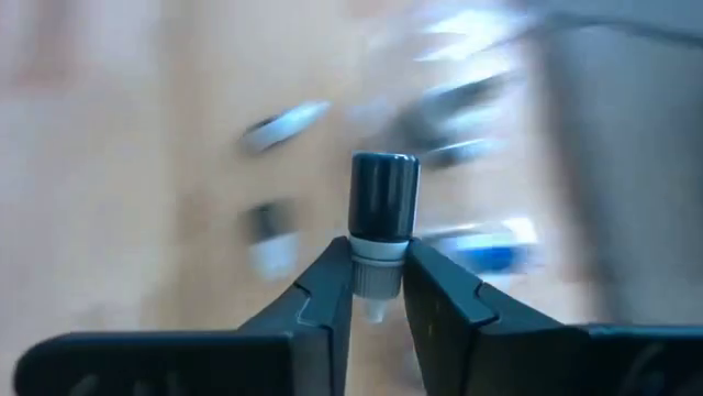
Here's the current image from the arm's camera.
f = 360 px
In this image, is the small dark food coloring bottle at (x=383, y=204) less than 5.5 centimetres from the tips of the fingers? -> Yes
